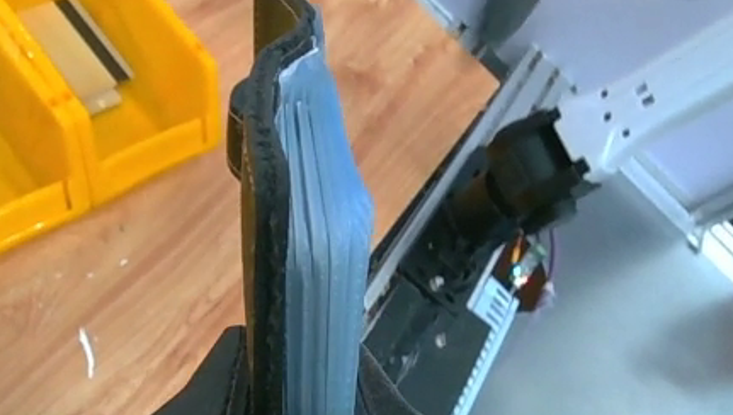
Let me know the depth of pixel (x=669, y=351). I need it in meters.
0.795 meters

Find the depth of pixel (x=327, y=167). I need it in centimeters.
8.9 centimeters

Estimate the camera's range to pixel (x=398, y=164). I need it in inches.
27.6 inches

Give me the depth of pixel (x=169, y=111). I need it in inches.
22.3 inches

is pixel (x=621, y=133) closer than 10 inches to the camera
no

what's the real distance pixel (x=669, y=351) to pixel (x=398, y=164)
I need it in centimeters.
36.1 centimeters

